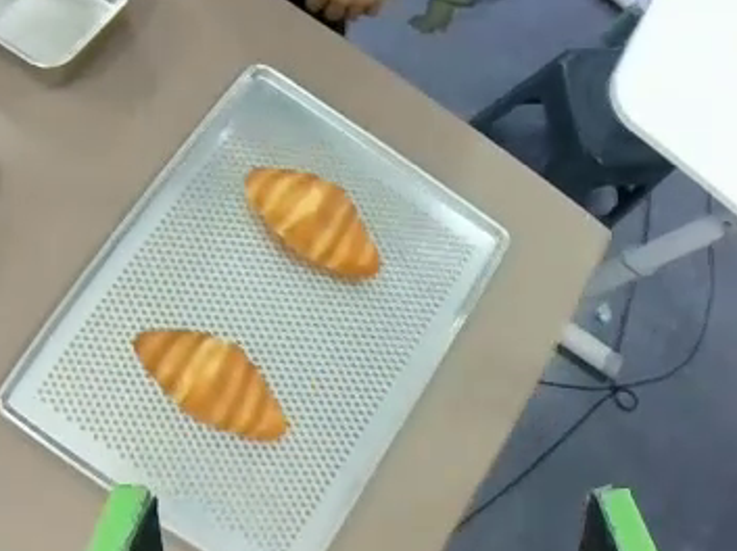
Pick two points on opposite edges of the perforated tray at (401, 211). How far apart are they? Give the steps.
Actual size ≈ 31.1 cm
Edge pixels: (118, 228), (403, 425)
Apparent size = √((403 − 118)² + (425 − 228)²) = 346 px
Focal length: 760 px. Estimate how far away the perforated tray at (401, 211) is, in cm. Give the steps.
Distance from the camera = focal length × actual size ÷ apparent size = 760 × 31.1 ÷ 346 = 68.3 cm
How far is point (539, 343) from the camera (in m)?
0.735
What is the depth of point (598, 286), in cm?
137.9
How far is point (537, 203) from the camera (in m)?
0.772
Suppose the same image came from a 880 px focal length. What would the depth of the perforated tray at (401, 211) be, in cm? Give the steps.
Distance from the camera = focal length × actual size ÷ apparent size = 880 × 31.1 ÷ 346 = 79.1 cm
